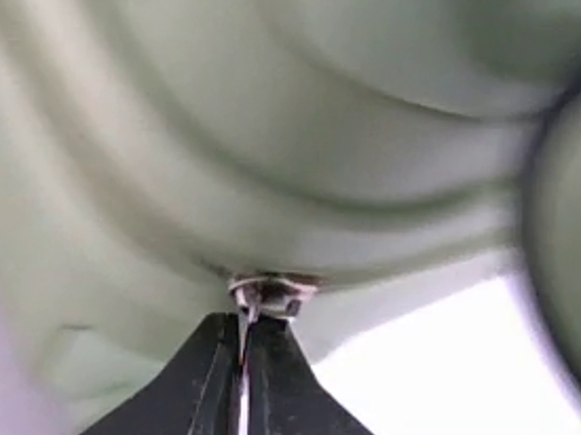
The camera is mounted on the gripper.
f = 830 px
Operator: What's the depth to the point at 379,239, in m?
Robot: 0.144 m
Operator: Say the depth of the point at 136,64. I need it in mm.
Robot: 124 mm
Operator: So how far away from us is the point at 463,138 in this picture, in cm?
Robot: 12.5 cm
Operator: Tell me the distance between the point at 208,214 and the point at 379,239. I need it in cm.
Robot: 3.2 cm
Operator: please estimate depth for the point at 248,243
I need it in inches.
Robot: 5.3 in
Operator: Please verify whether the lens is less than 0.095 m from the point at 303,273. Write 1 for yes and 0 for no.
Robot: 0
